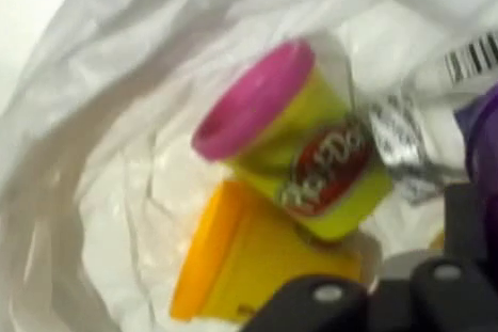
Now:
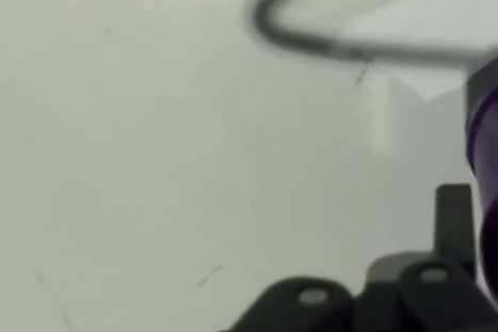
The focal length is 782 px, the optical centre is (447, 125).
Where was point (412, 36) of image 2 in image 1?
out of view
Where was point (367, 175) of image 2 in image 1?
out of view
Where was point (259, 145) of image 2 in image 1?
out of view
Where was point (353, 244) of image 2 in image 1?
out of view
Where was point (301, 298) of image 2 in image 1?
on the gripper
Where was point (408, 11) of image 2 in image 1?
out of view
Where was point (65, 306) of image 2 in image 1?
out of view
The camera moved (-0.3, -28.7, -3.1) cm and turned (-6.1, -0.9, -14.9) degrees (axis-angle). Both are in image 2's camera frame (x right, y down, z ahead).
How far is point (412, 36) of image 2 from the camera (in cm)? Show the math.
Match in image 1: out of view, so can't triangulate
Estimated depth ≈ 20.2 cm
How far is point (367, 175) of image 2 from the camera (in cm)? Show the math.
Match in image 1: out of view, so can't triangulate
Estimated depth ≈ 21.9 cm
